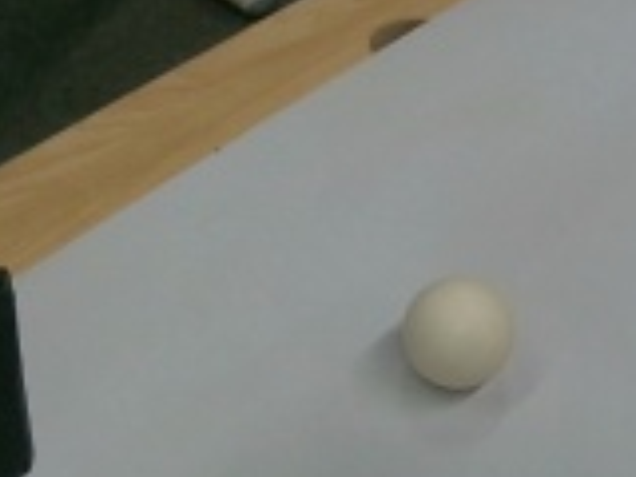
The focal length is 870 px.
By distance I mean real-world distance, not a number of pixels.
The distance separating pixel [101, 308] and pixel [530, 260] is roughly 18.0 cm.
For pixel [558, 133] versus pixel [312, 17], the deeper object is pixel [312, 17].
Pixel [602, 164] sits 39.5 cm from the camera.
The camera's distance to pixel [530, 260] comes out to 35.8 cm.
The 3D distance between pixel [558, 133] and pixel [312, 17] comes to 19.4 cm.
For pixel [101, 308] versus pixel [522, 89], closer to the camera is pixel [101, 308].
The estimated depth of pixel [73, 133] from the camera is 48.1 cm.
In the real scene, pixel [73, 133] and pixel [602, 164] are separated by 27.9 cm, point to point.
